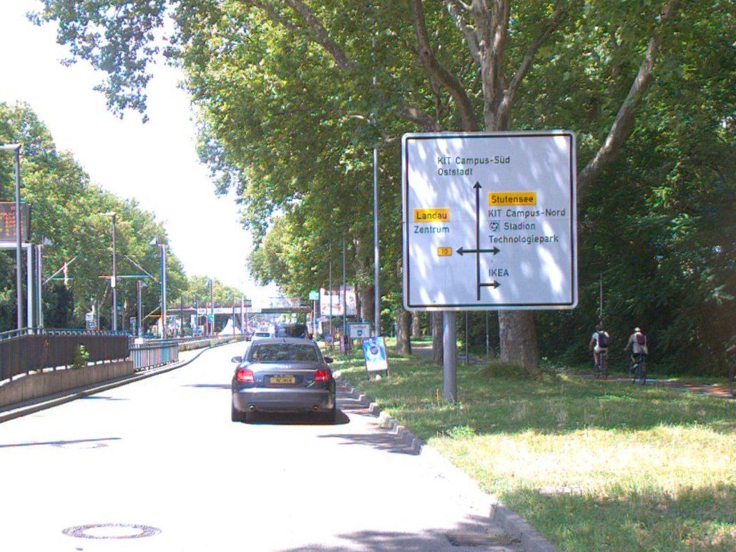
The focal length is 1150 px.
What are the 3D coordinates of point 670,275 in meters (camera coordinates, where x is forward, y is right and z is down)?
(43.67, 11.23, 0.00)

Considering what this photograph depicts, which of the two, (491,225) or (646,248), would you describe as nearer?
(491,225)

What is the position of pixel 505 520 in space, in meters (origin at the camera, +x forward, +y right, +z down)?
(9.52, 1.13, 1.92)

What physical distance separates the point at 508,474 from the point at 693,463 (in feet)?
6.28

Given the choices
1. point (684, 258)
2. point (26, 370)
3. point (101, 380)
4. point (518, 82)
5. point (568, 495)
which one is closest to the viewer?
point (568, 495)

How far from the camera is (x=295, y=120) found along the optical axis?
36.3 m

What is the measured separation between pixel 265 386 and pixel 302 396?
0.63 meters

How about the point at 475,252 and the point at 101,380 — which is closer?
the point at 475,252

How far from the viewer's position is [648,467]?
11.2 m

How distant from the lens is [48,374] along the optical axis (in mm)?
25458

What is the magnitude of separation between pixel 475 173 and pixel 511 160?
73 cm

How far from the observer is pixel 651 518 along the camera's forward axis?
327 inches

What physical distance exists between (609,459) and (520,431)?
3.47m

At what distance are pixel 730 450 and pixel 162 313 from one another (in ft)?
206

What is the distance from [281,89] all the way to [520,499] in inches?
1065

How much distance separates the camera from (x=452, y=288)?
22.1 meters

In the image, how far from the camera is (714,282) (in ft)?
148

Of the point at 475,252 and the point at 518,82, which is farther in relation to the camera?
the point at 518,82

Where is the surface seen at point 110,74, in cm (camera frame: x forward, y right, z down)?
(3002, -672, -500)

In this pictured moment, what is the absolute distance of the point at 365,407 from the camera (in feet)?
80.9

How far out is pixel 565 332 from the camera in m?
64.9

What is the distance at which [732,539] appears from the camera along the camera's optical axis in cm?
751

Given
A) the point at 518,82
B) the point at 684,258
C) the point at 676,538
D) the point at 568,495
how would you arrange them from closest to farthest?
the point at 676,538, the point at 568,495, the point at 518,82, the point at 684,258
